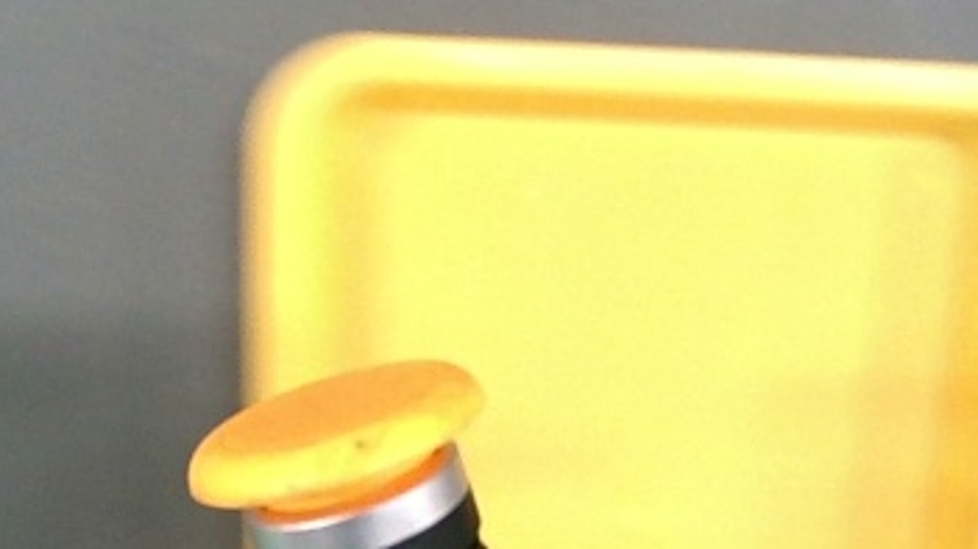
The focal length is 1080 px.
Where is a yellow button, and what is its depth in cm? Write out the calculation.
Pixel: (327, 444)
Edge pixels: (194, 490), (479, 395)
Apparent size = √((479 − 194)² + (490 − 395)²) = 300 px
Physical size ≈ 3.9 cm
Depth = focal length × physical size ÷ apparent size = 1080 × 3.9 ÷ 300 = 14.0 cm
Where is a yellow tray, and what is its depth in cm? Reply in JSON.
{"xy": [748, 294], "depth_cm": 37.9}
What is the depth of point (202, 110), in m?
0.359
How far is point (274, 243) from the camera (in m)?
0.337
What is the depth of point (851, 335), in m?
0.384
